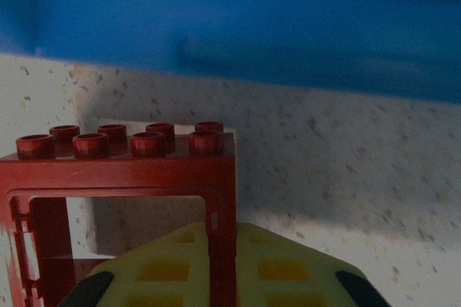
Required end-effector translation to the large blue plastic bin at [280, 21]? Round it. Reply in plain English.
Roughly 1 cm to the right, 7 cm up and 2 cm back.
